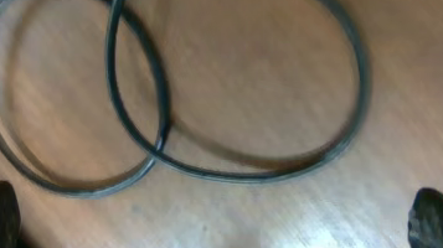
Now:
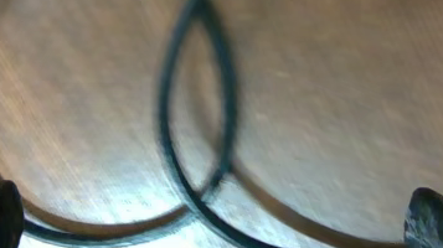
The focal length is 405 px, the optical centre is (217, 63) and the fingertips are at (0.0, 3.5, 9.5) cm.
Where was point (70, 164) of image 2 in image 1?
[74, 140]
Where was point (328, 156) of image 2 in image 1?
[233, 103]
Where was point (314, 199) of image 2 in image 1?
[231, 135]
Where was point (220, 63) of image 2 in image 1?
[147, 51]
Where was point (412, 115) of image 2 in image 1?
[278, 64]
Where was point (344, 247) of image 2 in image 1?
[259, 165]
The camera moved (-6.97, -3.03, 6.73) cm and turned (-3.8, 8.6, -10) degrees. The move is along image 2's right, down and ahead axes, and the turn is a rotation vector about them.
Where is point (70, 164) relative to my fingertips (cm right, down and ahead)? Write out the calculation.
Same point in image 1: (74, 140)
Lens distortion: small
With the camera's turn undone = (74, 140) rotated by (3.8, -8.6, 10) degrees = (-7, 84)
Shift in y = 84 - 164 = -80 px
Pixels from centre = 84 - 63 = 21 px
Depth = (focal length × move down - pixels from centre × move ahead) / shift = (405 × (-3.03) - 21 × 6.73) / (-80) = (-1227.15 - 141.33) / (-80) = -1368.48 / (-80) = 17.1 cm
Right of the camera = (x - centre x) × depth / focal length = (70 - 217) × 17.1 / 405 = -6.2 cm
Down from the camera = (y - centre y) × depth / focal length = (164 - 63) × 17.1 / 405 = 4.3 cm
From the fingertips = (right, down, depth) - fingertips = (-6.2, 4.3, 17.1) - (0.0, 3.5, 9.5) = (-6.2, 0.8, 7.6) cm
Between the fingers? no
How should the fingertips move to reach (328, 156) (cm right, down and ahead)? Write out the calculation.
Same point in image 1: (233, 103)
Lens distortion: small
With the camera's turn undone = (233, 103) rotated by (3.8, -8.6, 10) degrees = (167, 73)
Shift in x = 167 - 328 = -161 px
Pixels from centre = 167 - 217 = -50 px
Depth = (focal length × move right - pixels from centre × move ahead) / shift = (405 × (-6.97) - (-50) × 6.73) / (-161) = (-2822.85 - (-336.5)) / (-161) = -2486.35 / (-161) = 15.4 cm
Right of the camera = (x - centre x) × depth / focal length = (328 - 217) × 15.4 / 405 = 4.2 cm
Down from the camera = (y - centre y) × depth / focal length = (156 - 63) × 15.4 / 405 = 3.5 cm
From the fingertips = (right, down, depth) - fingertips = (4.2, 3.5, 15.4) - (0.0, 3.5, 9.5) = (4.2, 0.0, 5.9) cm
Between the fingers? no
